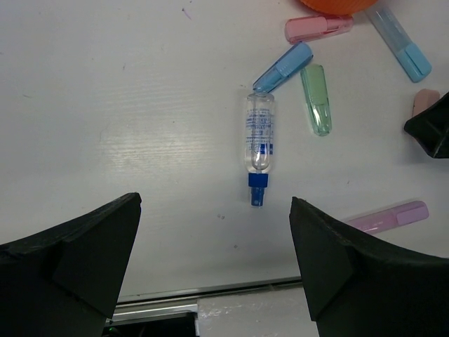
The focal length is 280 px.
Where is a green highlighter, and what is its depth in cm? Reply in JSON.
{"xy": [312, 74], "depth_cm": 32.7}
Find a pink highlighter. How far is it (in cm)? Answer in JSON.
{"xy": [307, 28], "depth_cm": 32.7}
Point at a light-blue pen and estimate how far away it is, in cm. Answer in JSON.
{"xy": [407, 53], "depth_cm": 33.3}
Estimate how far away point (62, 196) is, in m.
0.319
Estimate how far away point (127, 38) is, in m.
0.324
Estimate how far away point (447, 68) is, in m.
0.351
